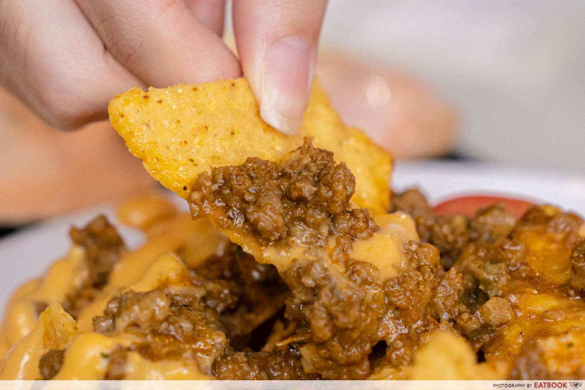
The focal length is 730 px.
how far away is the golden fried chip at x=235, y=134 from the camera in this shot
Round it.
=> around 5 inches
